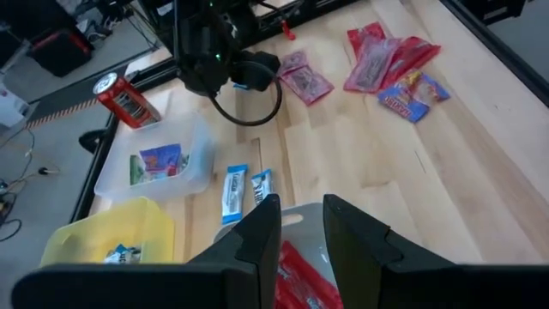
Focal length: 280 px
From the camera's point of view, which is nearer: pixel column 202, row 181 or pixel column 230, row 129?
pixel column 202, row 181
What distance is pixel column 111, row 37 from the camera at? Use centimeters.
364.9
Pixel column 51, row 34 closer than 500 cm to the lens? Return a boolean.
True
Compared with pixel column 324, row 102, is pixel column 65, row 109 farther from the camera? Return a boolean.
True
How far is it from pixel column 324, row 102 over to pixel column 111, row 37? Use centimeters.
419.3
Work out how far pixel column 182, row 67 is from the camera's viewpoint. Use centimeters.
33.8
